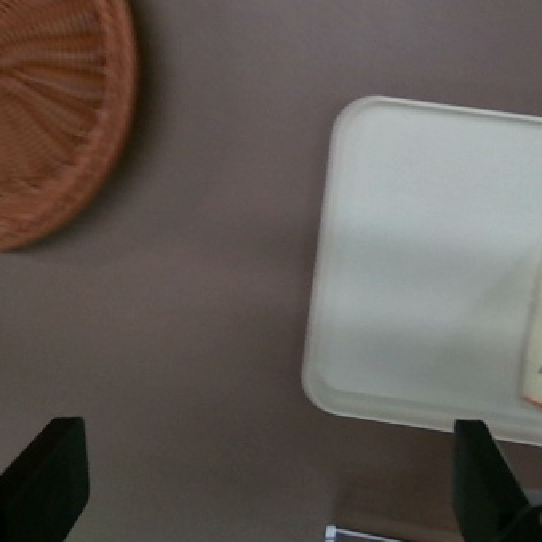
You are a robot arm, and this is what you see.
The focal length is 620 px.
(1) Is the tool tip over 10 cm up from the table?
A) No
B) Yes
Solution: B
